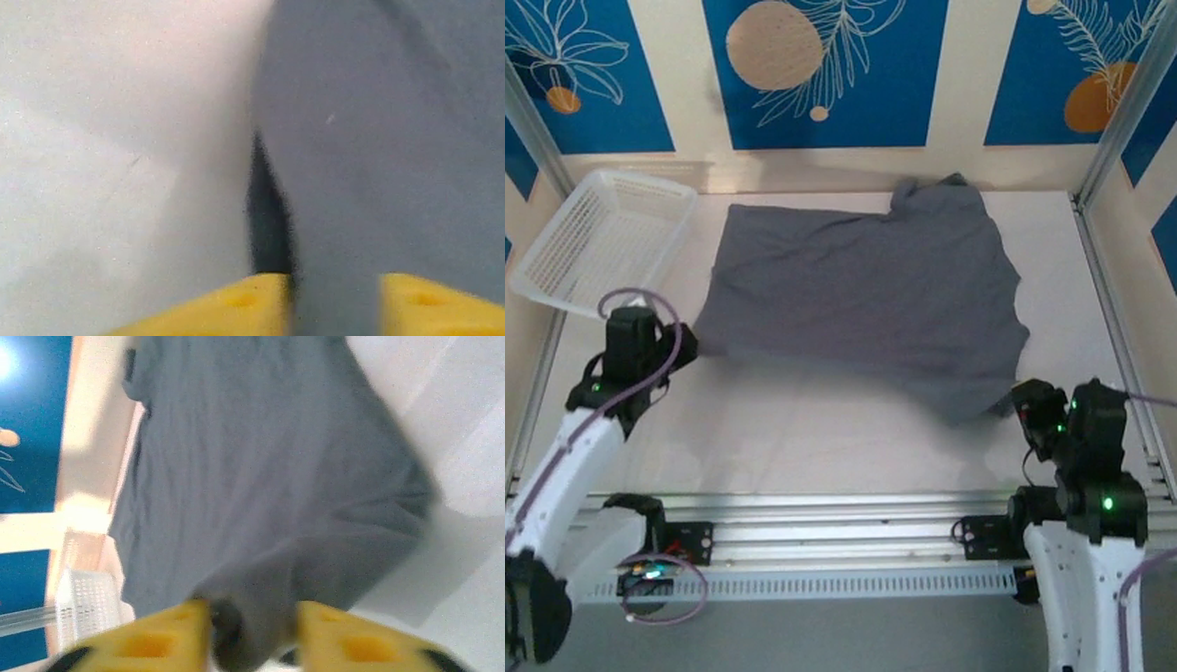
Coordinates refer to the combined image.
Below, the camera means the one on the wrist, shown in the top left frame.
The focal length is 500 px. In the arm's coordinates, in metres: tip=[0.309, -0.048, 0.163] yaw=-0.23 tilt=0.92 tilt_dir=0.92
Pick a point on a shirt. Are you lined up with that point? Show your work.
Shirt: at (489, 102)
Spot straight below the gripper: (173, 301)
Offset right in the image ≈ 0.190 m
Offset up in the image ≈ 0.122 m
Image right, in the arm's axes = (cos(yaw), sin(yaw)) = (cos(-0.23), sin(-0.23)) = (0.974, -0.228)
Image up, in the arm's axes = (-sin(yaw), cos(yaw)) = (0.228, 0.974)
Move = offset right · image right + offset up · image up = 0.190 · (0.974, -0.228) + 0.122 · (0.228, 0.974) = (0.213, 0.076) m
New position = tip + move = (0.309, -0.048) + (0.213, 0.076) = (0.522, 0.028) m
Length of the move = √(0.213² + 0.076²) = 0.226 m
Lined up (within 0.02 m)? 0.226 ≥ 0.02, so no
